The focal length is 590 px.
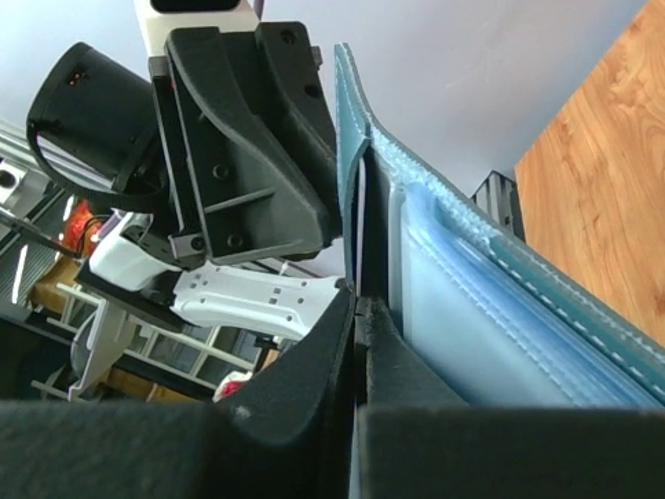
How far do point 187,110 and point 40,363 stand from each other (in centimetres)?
469.3

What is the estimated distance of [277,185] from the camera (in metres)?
0.225

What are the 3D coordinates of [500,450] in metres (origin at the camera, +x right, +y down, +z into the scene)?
(0.009, 0.011, 0.032)

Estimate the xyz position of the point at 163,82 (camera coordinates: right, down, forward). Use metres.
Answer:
(-0.073, -0.073, 0.262)

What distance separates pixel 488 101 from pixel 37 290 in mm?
4364

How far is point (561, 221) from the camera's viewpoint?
0.540 meters

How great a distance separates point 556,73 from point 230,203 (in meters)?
0.532

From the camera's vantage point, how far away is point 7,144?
2.705 feet

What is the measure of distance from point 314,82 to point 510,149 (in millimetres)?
523

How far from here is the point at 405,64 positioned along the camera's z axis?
2.258ft

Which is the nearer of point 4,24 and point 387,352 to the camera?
point 387,352

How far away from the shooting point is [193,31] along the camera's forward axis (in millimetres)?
252

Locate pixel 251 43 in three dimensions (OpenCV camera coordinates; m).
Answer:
(-0.036, -0.092, 0.263)

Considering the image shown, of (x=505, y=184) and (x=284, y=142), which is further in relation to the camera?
(x=505, y=184)

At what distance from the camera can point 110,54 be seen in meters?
0.725

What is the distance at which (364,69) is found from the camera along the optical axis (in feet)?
2.308

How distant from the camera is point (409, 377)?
0.089m

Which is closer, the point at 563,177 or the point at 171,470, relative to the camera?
the point at 171,470

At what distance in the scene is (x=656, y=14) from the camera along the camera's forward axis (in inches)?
21.03

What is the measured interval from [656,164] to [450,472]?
0.478m

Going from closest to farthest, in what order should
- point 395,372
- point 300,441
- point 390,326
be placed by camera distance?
point 300,441 < point 395,372 < point 390,326

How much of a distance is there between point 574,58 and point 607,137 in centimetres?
15.9

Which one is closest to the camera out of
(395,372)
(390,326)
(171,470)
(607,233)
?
(171,470)
